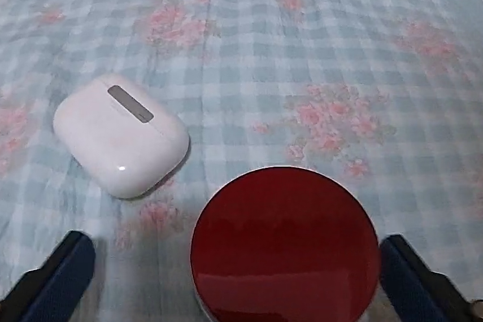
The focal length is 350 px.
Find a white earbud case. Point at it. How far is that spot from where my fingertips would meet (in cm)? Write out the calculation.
Where the fingertips would meet: pixel (235, 235), depth: about 13.1 cm
White earbud case: pixel (121, 144), depth: about 13.2 cm
Ahead = object depth - fingertip depth = 13.2 - 13.1 = 0.1 cm
Right of the fingertips: about -4.4 cm
Down from the fingertips: about -3.5 cm
Total distance = sqrt(ahead^2 + right^2 + down^2) = sqrt(0.1^2 + (-4.4)^2 + (-3.5)^2) = 5.6 cm
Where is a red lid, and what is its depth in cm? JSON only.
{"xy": [285, 259], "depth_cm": 9.1}
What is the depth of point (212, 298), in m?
0.09
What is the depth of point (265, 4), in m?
0.21
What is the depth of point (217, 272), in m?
0.09
